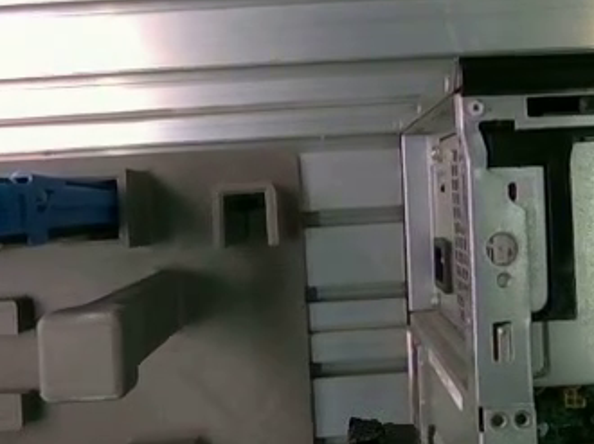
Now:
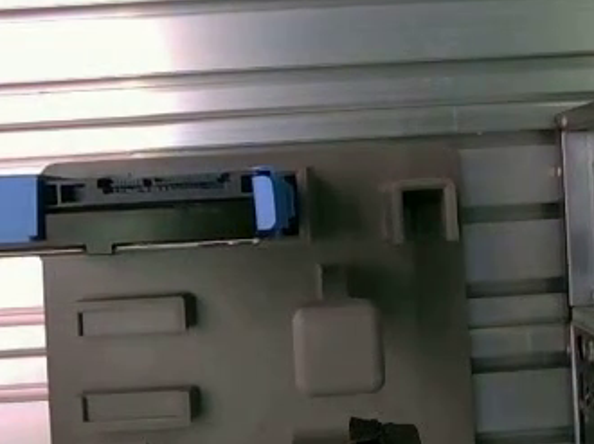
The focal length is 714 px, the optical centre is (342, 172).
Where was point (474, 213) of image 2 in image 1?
[318, 216]
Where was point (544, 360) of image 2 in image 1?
[389, 364]
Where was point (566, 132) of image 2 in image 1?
[405, 135]
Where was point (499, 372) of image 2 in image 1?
[341, 377]
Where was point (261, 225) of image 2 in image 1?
out of view
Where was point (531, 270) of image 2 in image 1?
[380, 274]
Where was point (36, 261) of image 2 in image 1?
out of view
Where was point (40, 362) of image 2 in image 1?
out of view
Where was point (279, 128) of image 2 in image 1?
[122, 132]
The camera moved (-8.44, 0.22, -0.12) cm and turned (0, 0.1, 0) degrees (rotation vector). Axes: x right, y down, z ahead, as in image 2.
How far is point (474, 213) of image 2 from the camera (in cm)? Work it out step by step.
In image 1: (318, 216)
Lens distortion: small
Without the rotation = (318, 216) rotated by (0, -0.1, 0) degrees = (317, 216)
Parallax in x = 317 − 474 = -157 px
Pixels from centre = 317 − 342 = -25 px
Depth = (focal length × move right − pixels from centre × move ahead) / parallax = (714 × (-8.44) − (-25) × (-0.12)) / (-157) = (-6026.16 − 3) / (-157) = -6029.16 / (-157) = 38.4 cm
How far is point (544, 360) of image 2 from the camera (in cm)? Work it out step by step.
In image 1: (389, 364)
Lens distortion: small
Without the rotation = (389, 364) rotated by (0, -0.1, 0) degrees = (388, 364)
Parallax in x = 388 − 544 = -156 px
Pixels from centre = 388 − 342 = 46 px
Depth = (focal length × move right − pixels from centre × move ahead) / parallax = (714 × (-8.44) − 46 × (-0.12)) / (-156) = (-6026.16 − (-5.52)) / (-156) = -6020.64 / (-156) = 38.6 cm
